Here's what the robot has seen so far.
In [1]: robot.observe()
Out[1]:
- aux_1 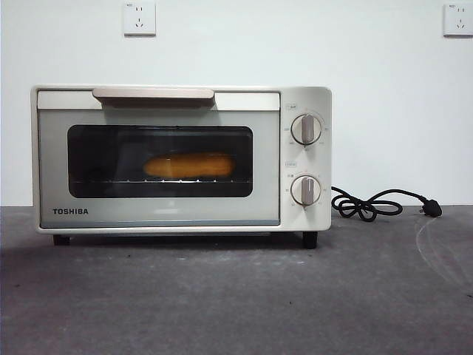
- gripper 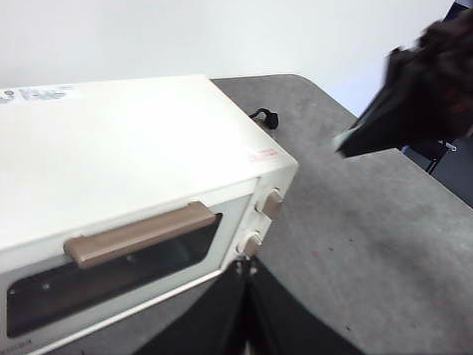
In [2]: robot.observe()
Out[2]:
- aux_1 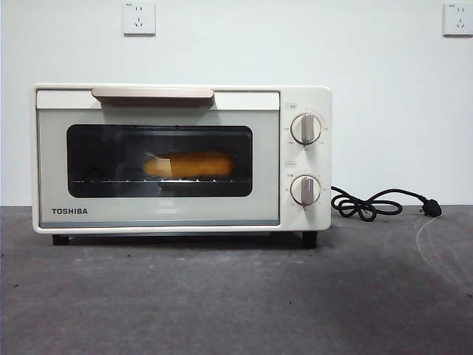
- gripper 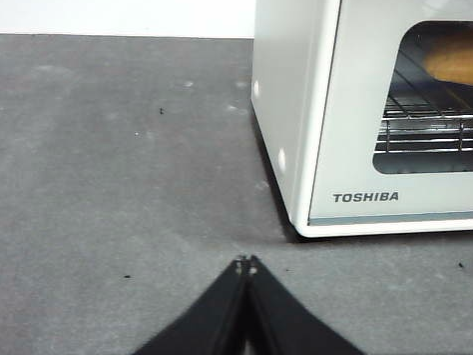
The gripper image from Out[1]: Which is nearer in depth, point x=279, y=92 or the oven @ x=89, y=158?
The oven @ x=89, y=158
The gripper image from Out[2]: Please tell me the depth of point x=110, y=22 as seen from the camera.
Roughly 68.6 centimetres
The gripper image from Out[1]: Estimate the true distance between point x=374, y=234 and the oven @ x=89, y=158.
Roughly 53.8 centimetres
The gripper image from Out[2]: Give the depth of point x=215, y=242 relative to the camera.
Roughly 30.6 centimetres
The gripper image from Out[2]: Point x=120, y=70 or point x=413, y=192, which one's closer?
Point x=413, y=192
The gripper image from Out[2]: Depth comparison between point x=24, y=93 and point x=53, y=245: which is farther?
Point x=24, y=93
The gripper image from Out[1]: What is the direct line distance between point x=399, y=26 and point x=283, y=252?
Roughly 95.0 centimetres
